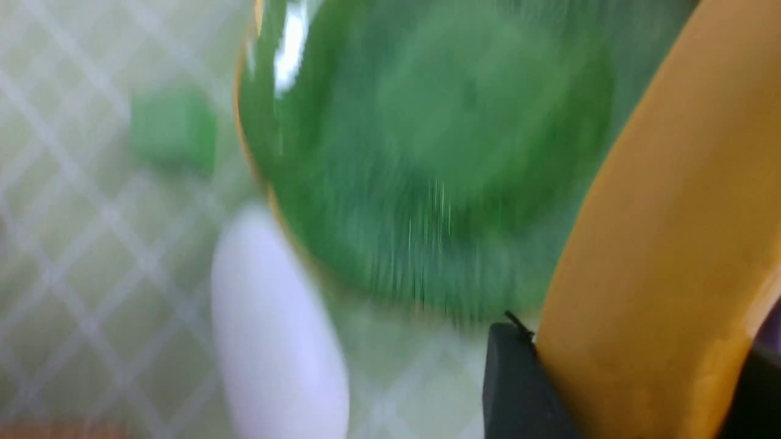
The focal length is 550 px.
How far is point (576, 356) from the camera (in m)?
0.086
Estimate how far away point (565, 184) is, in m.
0.269
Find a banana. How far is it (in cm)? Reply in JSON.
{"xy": [659, 244], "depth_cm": 7.6}
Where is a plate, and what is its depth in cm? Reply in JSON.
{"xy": [427, 153], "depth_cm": 28.1}
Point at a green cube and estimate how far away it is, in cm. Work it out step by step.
Location: (174, 130)
Endpoints: (130, 131), (216, 131)
Apparent size = 216 - 130 = 86 px
Physical size ≈ 4.5 cm
Depth = focal length * physical size / apparent size = 550 * 4.5 / 86 = 28.8 cm
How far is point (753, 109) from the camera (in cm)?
6.9
